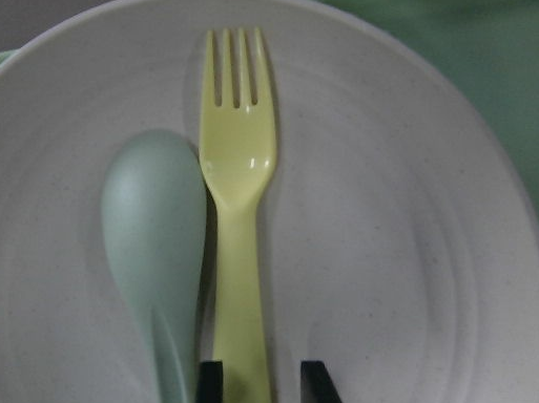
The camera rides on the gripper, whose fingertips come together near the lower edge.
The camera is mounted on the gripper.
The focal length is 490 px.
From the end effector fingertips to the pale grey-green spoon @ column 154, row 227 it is sixty-four millimetres.
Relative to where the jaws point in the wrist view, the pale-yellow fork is seventy-five millimetres up.
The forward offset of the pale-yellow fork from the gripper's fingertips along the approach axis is eleven millimetres.
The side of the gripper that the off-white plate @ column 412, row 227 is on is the right.
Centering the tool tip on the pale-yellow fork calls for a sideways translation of seven millimetres to the left.
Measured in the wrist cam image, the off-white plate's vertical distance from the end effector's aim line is fifty-four millimetres up.
